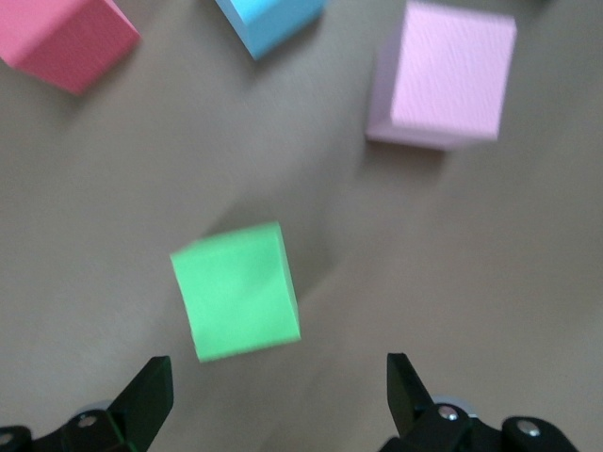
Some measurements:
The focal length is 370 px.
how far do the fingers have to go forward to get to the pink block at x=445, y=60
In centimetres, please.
Around 4.6 cm to go.

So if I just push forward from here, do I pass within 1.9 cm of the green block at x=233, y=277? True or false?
false

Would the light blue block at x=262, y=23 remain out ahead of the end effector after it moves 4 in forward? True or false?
false

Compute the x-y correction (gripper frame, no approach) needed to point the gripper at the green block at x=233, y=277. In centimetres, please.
The alignment correction needed for the green block at x=233, y=277 in gripper coordinates is 2.8 cm left and 2.7 cm up.

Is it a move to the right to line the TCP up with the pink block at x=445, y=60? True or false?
true

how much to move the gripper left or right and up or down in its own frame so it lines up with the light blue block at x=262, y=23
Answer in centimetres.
Aligning the claw with the light blue block at x=262, y=23 in the tool frame takes 1.1 cm left and 16.8 cm up.

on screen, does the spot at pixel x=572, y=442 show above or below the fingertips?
In the frame, the spot at pixel x=572, y=442 is below the fingertips.

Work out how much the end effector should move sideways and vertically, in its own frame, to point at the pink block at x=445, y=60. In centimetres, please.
The alignment correction needed for the pink block at x=445, y=60 in the gripper frame is 8.7 cm right and 14.4 cm up.

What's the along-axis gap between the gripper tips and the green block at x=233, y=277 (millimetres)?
43 mm in the pointing direction.

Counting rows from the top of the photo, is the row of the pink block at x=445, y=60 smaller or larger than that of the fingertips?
The row number is smaller for the pink block at x=445, y=60.

